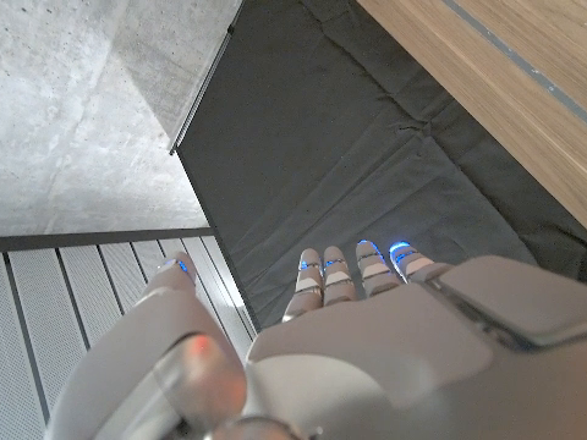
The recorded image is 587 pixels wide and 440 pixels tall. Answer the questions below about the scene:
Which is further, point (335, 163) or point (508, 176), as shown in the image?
point (335, 163)

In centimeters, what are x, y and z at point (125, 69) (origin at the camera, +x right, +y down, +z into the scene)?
(-61.2, -50.2, 94.3)

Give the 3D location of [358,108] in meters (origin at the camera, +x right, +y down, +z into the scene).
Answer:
(0.175, -0.282, 0.788)

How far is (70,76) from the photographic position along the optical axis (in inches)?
33.57

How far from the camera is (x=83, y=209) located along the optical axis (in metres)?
1.305

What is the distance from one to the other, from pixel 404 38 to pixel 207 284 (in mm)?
1686

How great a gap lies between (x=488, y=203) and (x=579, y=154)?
11.26 inches

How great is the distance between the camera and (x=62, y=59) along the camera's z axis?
2.646 feet

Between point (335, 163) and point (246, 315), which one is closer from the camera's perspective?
point (335, 163)

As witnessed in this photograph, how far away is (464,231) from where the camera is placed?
2.216ft

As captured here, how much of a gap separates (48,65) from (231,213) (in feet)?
2.386

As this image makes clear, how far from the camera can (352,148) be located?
805 mm

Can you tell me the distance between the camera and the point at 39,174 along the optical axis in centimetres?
103.0

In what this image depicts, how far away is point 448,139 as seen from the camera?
681 mm

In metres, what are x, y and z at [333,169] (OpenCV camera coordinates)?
(0.113, -0.138, 0.840)

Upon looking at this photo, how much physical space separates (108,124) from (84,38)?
31.6cm

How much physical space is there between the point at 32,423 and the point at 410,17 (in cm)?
157.6

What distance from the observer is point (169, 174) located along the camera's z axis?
58.56 inches

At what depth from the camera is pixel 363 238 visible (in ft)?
2.620

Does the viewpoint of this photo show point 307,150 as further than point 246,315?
No

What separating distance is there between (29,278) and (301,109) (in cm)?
138.6

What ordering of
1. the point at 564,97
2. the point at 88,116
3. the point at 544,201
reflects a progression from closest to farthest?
1. the point at 564,97
2. the point at 544,201
3. the point at 88,116

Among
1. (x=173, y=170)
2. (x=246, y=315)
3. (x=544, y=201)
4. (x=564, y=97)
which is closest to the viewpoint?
(x=564, y=97)
